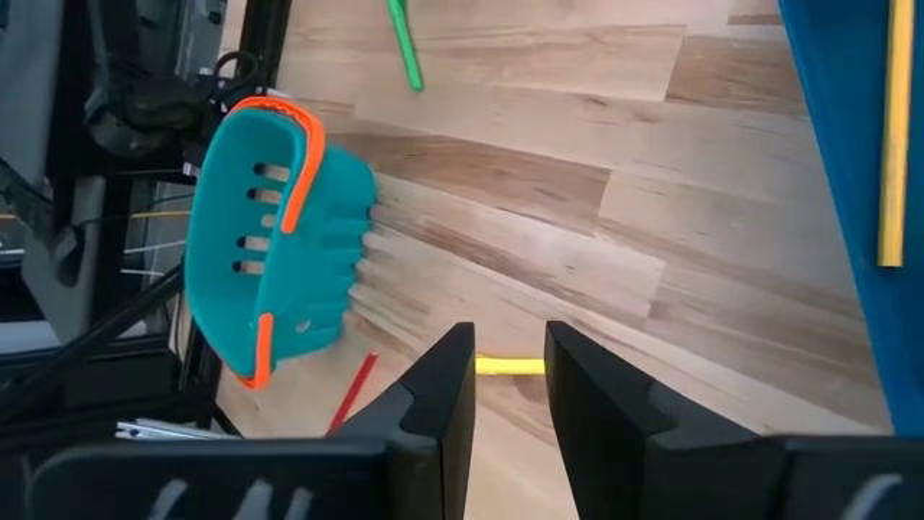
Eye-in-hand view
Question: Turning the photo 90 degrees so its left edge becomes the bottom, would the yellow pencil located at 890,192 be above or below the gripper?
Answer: above

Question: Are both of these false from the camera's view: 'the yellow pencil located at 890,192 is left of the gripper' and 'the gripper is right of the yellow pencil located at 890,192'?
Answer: yes

